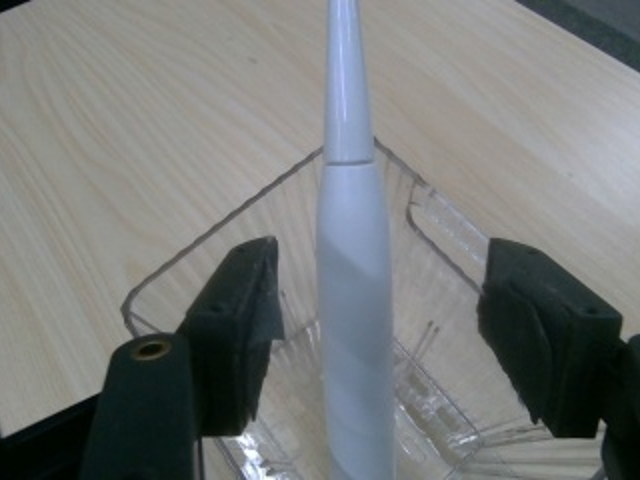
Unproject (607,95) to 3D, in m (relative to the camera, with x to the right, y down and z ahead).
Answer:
(0.199, -0.101, 0.290)

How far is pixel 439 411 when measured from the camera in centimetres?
20.1

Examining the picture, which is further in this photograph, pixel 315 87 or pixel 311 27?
pixel 311 27

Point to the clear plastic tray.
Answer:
(167, 287)

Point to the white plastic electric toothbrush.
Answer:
(353, 301)

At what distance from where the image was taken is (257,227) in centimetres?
14.2

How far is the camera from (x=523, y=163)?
0.879 feet

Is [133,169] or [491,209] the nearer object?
[491,209]

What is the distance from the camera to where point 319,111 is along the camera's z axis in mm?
301

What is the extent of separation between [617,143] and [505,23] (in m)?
0.13

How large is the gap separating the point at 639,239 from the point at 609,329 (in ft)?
0.72

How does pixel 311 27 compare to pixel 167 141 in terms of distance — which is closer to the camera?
pixel 167 141

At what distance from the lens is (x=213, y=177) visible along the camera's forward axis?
27.9 centimetres

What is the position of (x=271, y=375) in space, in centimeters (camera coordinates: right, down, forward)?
(-2.4, 6.7, 21.6)

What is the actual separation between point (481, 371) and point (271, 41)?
0.28 metres

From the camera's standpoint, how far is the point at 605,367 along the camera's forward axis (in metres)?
0.07

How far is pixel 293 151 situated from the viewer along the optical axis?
28.6 centimetres

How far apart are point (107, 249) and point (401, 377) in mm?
181

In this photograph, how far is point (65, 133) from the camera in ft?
1.00
